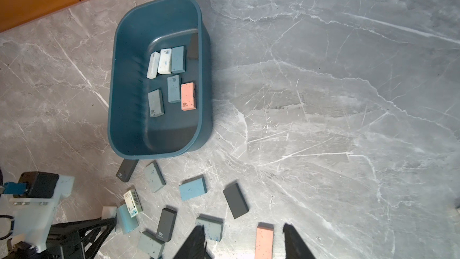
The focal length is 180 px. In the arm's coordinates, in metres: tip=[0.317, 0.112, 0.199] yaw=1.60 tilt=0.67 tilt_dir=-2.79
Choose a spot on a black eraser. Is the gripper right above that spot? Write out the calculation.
Black eraser: pixel (233, 194)
Spot straight below the gripper: (274, 190)
Offset right in the image ≈ -0.064 m
Offset up in the image ≈ -0.006 m
Image right, in the arm's axes = (cos(yaw), sin(yaw)) = (cos(1.60), sin(1.60)) = (-0.029, 1.000)
Image up, in the arm's axes = (-sin(yaw), cos(yaw)) = (-1.000, -0.029)
Move = offset right · image right + offset up · image up = -0.064 · (-0.029, 1.000) + (-0.006) · (-1.000, -0.029) = (0.008, -0.064) m
Goal = tip + move = (0.317, 0.112) + (0.008, -0.064) = (0.325, 0.048) m
Length of the move = √(0.008² + (-0.064)²) = 0.064 m
Lined up (within 0.02 m)? 0.064 ≥ 0.02, so no
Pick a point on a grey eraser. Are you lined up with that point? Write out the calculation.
Grey eraser: pixel (168, 217)
Spot straight below the gripper: (274, 190)
Offset right in the image ≈ -0.177 m
Offset up in the image ≈ -0.047 m
Image right, in the arm's axes = (cos(yaw), sin(yaw)) = (cos(1.60), sin(1.60)) = (-0.029, 1.000)
Image up, in the arm's axes = (-sin(yaw), cos(yaw)) = (-1.000, -0.029)
Move = offset right · image right + offset up · image up = -0.177 · (-0.029, 1.000) + (-0.047) · (-1.000, -0.029) = (0.052, -0.176) m
Goal = tip + move = (0.317, 0.112) + (0.052, -0.176) = (0.369, -0.064) m
Length of the move = √(0.052² + (-0.176)²) = 0.184 m
Lined up (within 0.02 m)? 0.184 ≥ 0.02, so no
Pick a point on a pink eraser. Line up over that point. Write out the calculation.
Pink eraser: pixel (187, 87)
Spot straight below the gripper: (274, 190)
Offset right in the image ≈ -0.151 m
Offset up in the image ≈ 0.163 m
Image right, in the arm's axes = (cos(yaw), sin(yaw)) = (cos(1.60), sin(1.60)) = (-0.029, 1.000)
Image up, in the arm's axes = (-sin(yaw), cos(yaw)) = (-1.000, -0.029)
Move = offset right · image right + offset up · image up = -0.151 · (-0.029, 1.000) + 0.163 · (-1.000, -0.029) = (-0.159, -0.156) m
Goal = tip + move = (0.317, 0.112) + (-0.159, -0.156) = (0.158, -0.044) m
Length of the move = √((-0.159)² + (-0.156)²) = 0.223 m
Lined up before the move (within 0.02 m)? 0.223 ≥ 0.02, so no
